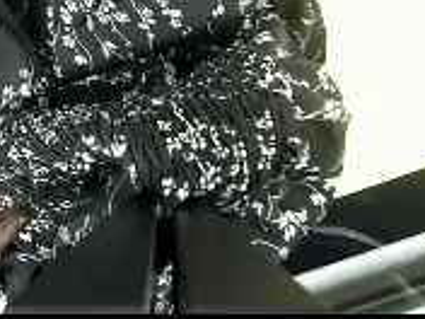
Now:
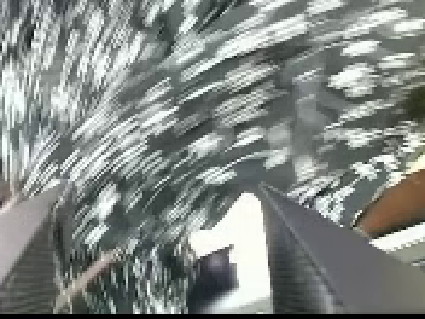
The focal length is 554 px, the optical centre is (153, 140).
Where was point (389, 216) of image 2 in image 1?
[337, 238]
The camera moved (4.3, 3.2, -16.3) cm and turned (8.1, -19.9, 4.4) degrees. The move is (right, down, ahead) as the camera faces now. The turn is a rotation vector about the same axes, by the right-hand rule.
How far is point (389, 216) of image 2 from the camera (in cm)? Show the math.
Same point in image 1: (337, 238)
Lens distortion: small
With the camera's turn undone = (337, 238) rotated by (-8.1, 19.9, -4.4) degrees = (617, 326)
Disparity in x = 617 − 389 = 228 px
Pixels from centre = 617 − 153 = 464 px
Depth = (focal length × move right − pixels from centre × move ahead) / disparity = (554 × 4.3 − 464 × (-16.3)) / 228 = (2382.2 − (-7563.2)) / 228 = 9945.4 / 228 = 43.6 cm
